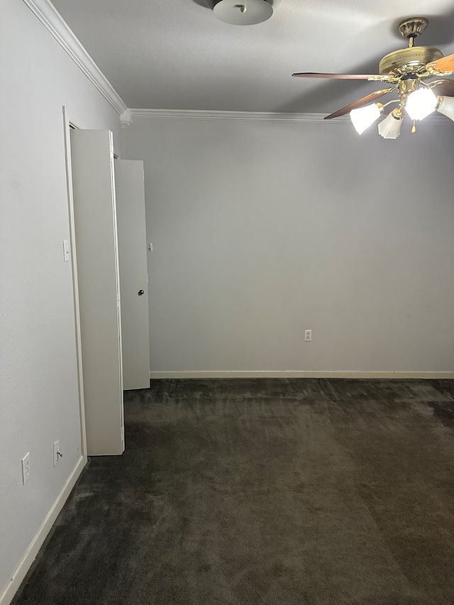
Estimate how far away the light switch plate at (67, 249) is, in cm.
241.4
